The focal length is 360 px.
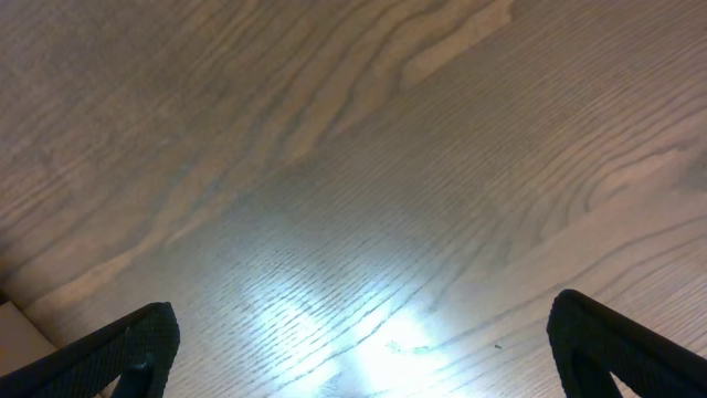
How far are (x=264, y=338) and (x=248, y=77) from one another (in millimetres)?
216

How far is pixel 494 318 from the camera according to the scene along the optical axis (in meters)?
0.333

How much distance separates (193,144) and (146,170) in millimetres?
42

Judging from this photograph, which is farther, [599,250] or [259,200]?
[599,250]

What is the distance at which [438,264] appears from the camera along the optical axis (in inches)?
12.40

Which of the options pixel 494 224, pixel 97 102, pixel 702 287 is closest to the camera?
pixel 97 102

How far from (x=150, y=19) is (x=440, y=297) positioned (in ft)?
1.043

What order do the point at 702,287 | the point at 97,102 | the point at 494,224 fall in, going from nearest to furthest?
the point at 97,102 < the point at 494,224 < the point at 702,287

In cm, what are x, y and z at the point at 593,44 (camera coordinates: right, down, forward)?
(19.9, -12.5, 29.0)

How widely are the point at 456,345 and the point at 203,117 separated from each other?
0.972 ft

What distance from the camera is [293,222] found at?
292 mm

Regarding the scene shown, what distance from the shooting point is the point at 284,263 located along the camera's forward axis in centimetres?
29.9

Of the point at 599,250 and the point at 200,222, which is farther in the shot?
the point at 599,250

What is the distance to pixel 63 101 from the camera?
0.255 meters

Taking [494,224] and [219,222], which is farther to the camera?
[494,224]

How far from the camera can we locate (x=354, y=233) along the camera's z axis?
11.83 inches

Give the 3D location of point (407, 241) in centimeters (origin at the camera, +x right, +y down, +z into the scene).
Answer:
(4.9, 3.8, 30.7)

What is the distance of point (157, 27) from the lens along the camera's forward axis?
0.252m

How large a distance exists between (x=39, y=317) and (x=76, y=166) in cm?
13.0

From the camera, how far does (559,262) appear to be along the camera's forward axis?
0.329 metres

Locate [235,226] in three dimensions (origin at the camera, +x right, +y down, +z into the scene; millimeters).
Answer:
(-92, 23, 288)

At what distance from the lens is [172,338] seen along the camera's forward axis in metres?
0.086

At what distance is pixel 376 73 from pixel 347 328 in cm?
21.7
